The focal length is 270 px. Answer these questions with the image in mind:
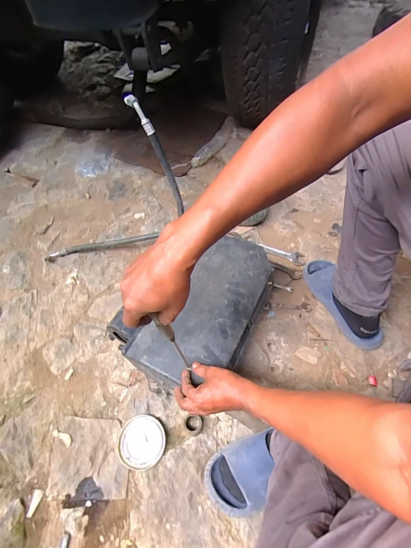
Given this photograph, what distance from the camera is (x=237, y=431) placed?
0.628 metres

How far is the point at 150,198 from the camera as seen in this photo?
1.075 metres

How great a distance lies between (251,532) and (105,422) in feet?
1.234

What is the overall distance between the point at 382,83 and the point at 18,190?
50.68 inches

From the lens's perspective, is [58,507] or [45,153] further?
[45,153]

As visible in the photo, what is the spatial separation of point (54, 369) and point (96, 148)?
3.391 feet

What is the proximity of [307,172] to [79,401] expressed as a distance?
0.712 m

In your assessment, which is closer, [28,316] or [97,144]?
[28,316]

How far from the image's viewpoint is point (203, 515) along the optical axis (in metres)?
0.537

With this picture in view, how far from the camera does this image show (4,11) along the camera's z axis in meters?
0.807

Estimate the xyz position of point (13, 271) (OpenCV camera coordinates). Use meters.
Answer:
(-0.641, -0.010, 0.902)

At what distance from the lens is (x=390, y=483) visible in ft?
0.750

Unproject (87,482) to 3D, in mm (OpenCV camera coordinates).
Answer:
(-253, 449, 583)

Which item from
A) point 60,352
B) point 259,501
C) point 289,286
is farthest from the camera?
point 289,286

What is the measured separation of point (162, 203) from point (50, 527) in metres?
0.951

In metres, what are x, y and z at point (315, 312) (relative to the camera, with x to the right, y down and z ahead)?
(0.319, 0.113, 0.785)

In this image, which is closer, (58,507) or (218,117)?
(58,507)

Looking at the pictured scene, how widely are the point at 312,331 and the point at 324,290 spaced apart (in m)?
0.119

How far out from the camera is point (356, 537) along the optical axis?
0.733 ft

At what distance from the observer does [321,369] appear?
701mm

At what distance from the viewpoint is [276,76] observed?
89.1cm

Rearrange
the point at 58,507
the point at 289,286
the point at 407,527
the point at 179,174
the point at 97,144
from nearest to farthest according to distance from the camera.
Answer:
the point at 407,527
the point at 58,507
the point at 289,286
the point at 179,174
the point at 97,144

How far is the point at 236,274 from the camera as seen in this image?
0.661 m
